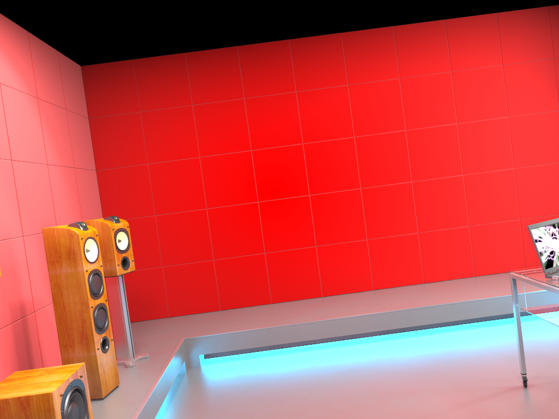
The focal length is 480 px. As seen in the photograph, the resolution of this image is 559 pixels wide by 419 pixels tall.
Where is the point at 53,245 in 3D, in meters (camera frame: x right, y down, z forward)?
(-1.32, 0.21, 2.82)

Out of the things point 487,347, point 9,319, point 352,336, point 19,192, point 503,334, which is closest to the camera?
point 9,319

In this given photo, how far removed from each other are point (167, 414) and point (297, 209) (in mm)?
2236

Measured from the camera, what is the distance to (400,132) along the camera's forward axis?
466 cm

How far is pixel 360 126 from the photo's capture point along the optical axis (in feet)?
15.3

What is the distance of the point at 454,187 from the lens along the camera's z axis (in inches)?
185

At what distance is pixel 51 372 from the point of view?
2.31 m

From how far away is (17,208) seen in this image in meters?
3.13

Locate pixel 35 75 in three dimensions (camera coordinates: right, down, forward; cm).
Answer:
(-183, -101, 363)

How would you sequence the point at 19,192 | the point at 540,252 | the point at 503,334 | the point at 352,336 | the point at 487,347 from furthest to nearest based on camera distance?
the point at 352,336
the point at 503,334
the point at 487,347
the point at 19,192
the point at 540,252

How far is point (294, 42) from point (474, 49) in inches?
68.1

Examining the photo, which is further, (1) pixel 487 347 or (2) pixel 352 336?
(2) pixel 352 336

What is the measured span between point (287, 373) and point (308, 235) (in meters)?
1.51

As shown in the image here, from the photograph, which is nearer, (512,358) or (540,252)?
(540,252)

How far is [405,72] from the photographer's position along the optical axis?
464cm

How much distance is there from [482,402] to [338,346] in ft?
4.64

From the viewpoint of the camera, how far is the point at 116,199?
464 centimetres

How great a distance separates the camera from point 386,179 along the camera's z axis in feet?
15.3

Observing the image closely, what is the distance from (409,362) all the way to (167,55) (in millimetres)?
3435

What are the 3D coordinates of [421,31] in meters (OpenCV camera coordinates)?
(1.36, -1.70, 4.63)

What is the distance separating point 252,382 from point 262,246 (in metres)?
1.50

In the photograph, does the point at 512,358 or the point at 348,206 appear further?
the point at 348,206

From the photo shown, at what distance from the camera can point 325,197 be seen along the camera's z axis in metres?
4.67
